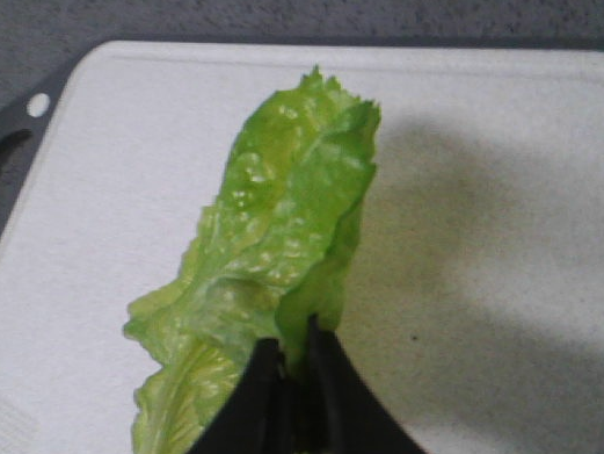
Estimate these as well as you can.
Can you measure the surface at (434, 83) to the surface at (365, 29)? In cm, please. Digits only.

5.0

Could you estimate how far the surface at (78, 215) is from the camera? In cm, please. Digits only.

28.4

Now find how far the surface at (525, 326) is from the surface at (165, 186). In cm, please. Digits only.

16.6

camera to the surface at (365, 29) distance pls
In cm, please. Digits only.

25.1

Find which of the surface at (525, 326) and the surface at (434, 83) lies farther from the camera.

surface at (434, 83)

